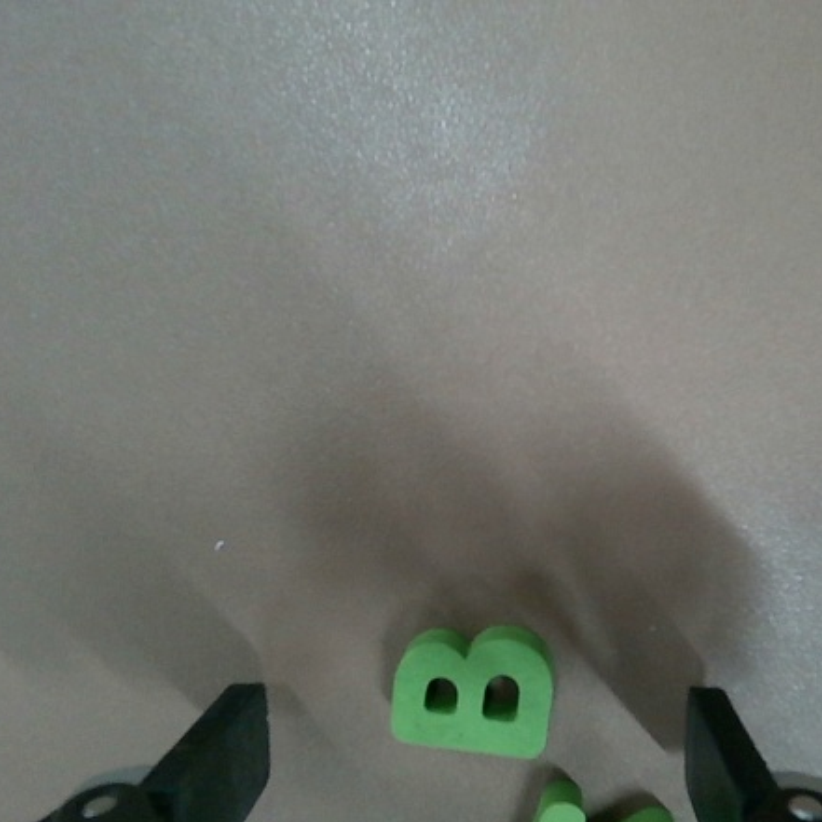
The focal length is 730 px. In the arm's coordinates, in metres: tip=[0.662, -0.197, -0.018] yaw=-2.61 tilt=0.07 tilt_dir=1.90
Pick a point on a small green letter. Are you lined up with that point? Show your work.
Small green letter: at (481, 694)
Going straight down, the gripper lands at: (476, 728)
Offset right in the image ≈ 0.003 m
Offset up in the image ≈ 0.018 m
Image right, in the arm's axes = (cos(yaw), sin(yaw)) = (cos(-2.61), sin(-2.61)) = (-0.862, -0.507)
Image up, in the arm's axes = (-sin(yaw), cos(yaw)) = (0.507, -0.862)
Move = offset right · image right + offset up · image up = 0.003 · (-0.862, -0.507) + 0.018 · (0.507, -0.862) = (0.007, -0.017) m
Goal = tip + move = (0.662, -0.197) + (0.007, -0.017) = (0.669, -0.214) m
Distance to move = √(0.007² + (-0.017)²) = 0.018 m
Lined up (within 0.02 m)? 0.018 < 0.02, so yes
